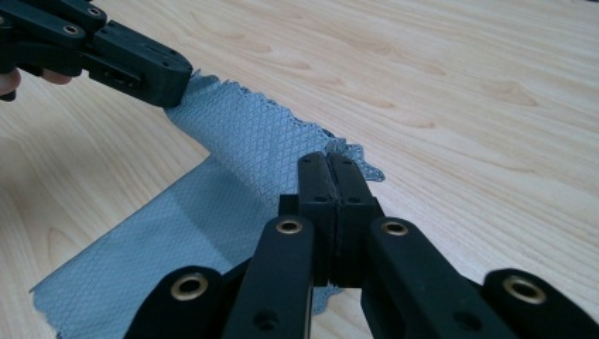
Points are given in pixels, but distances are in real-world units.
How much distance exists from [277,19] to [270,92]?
0.123 metres

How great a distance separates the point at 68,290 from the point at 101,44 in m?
0.130

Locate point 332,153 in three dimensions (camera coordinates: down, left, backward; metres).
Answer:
(-0.005, -0.011, -0.104)

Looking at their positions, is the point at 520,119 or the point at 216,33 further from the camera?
the point at 216,33

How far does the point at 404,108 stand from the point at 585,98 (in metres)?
0.125

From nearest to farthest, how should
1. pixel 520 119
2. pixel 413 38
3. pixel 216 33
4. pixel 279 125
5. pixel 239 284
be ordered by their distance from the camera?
pixel 239 284, pixel 279 125, pixel 520 119, pixel 413 38, pixel 216 33

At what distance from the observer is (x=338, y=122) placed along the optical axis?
0.741ft

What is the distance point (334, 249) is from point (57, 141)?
0.867 feet

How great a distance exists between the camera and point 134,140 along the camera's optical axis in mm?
235

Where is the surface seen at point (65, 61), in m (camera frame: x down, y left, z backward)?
(-0.044, 0.095, -0.124)

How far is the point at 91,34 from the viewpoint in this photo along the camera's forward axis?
0.439ft

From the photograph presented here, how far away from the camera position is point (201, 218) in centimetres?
18.5

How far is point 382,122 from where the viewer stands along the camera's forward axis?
221 mm

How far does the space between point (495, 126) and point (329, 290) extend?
0.160m

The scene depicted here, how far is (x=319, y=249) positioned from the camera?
0.253ft

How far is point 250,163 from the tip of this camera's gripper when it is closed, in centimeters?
2.9

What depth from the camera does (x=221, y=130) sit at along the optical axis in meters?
0.130

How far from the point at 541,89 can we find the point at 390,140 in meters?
0.125

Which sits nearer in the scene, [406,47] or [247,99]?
[247,99]

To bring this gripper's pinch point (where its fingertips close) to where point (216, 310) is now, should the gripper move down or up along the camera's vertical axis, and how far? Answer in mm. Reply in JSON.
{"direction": "down", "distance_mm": 18}

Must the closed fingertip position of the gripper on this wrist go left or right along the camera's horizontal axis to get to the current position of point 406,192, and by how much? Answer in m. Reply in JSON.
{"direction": "right", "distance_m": 0.056}

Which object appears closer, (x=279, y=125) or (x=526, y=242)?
(x=279, y=125)

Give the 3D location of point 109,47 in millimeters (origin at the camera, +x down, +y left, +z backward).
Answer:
(-51, 80, -128)

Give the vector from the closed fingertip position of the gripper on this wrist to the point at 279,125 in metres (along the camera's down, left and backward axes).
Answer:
(-0.023, 0.016, -0.004)

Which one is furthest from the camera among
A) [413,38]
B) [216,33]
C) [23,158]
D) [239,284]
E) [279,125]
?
[216,33]

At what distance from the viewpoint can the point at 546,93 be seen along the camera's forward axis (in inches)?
8.79

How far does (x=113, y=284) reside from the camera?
0.165 m
